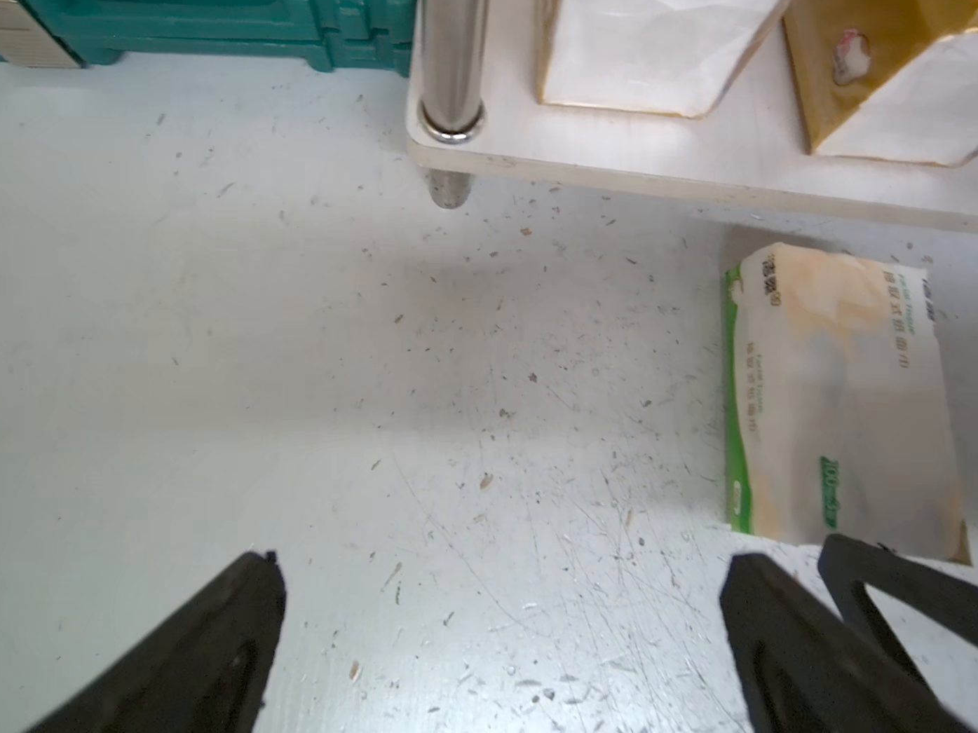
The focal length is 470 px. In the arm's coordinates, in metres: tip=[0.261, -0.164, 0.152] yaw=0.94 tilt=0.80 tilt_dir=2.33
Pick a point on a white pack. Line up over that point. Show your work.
White pack: pixel (840, 448)
Where the gripper would land: (453, 519)
Gap right in the picture ≈ 0.168 m
Gap up in the picture ≈ 0.029 m
Picture right, in the arm's axes = (cos(yaw), sin(yaw)) = (cos(0.94), sin(0.94)) = (0.590, 0.808)
Picture up, in the arm's axes = (-sin(yaw), cos(yaw)) = (-0.808, 0.590)
Move = gap right · picture right + gap up · picture up = 0.168 · (0.590, 0.808) + 0.029 · (-0.808, 0.590) = (0.076, 0.153) m
Target = tip + move = (0.261, -0.164) + (0.076, 0.153) = (0.337, -0.011) m
Length of the move = √(0.076² + 0.153²) = 0.171 m
Lined up before the move (within 0.02 m)? 0.171 ≥ 0.02, so no
